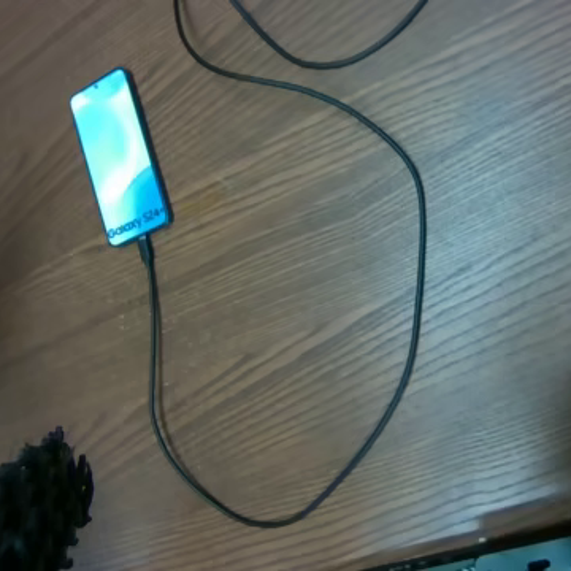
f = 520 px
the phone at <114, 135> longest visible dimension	156 millimetres
